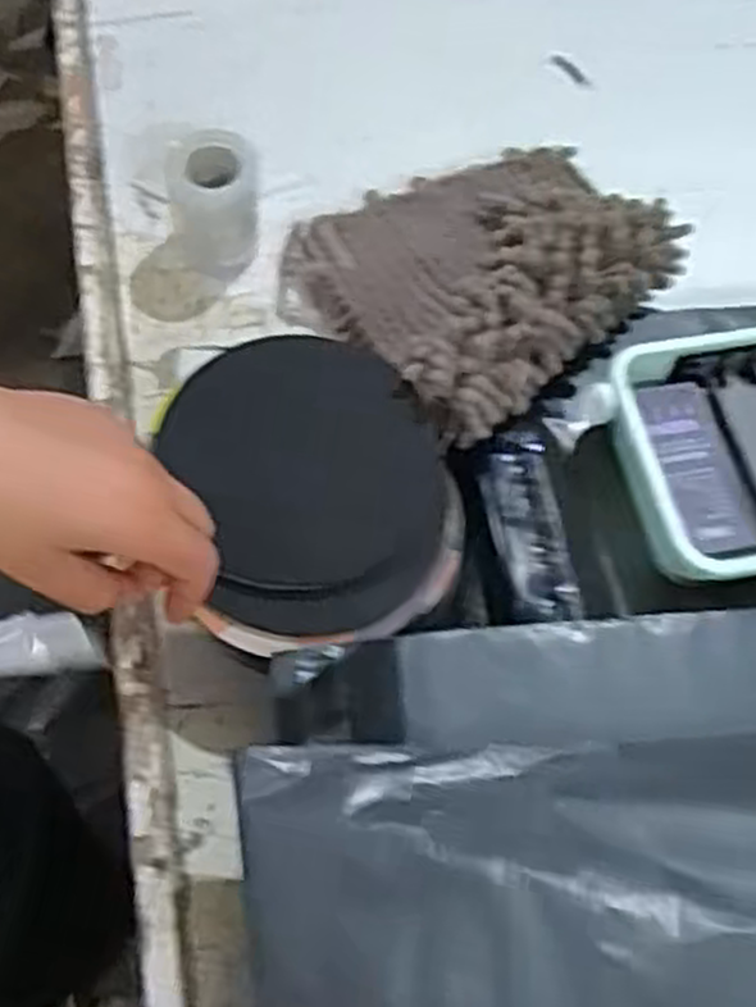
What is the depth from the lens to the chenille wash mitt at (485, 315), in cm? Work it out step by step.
Opposite edges: (299, 224), (530, 408)
Real size across the line of sight ≈ 16.2 cm
Size in the image = √((530 - 299)² + (408 - 224)²) = 295 px
Focal length ≈ 1030 px
Distance = focal length · real size / size in the image = 1030 · 16.2 / 295 = 56.6 cm
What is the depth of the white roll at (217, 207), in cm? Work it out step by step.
Opposite edges: (215, 129), (225, 283)
Real size across the line of sight ≈ 8.9 cm
Size in the image = √((225 - 215)² + (283 - 129)²) = 154 px
Distance = focal length · real size / size in the image = 1030 · 8.9 / 154 = 59.5 cm
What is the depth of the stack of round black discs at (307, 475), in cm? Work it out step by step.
Opposite edges: (271, 335), (358, 642)
Real size across the line of sight ≈ 14.8 cm
Size in the image = √((358 - 271)² + (642 - 335)²) = 319 px
Distance = focal length · real size / size in the image = 1030 · 14.8 / 319 = 47.8 cm
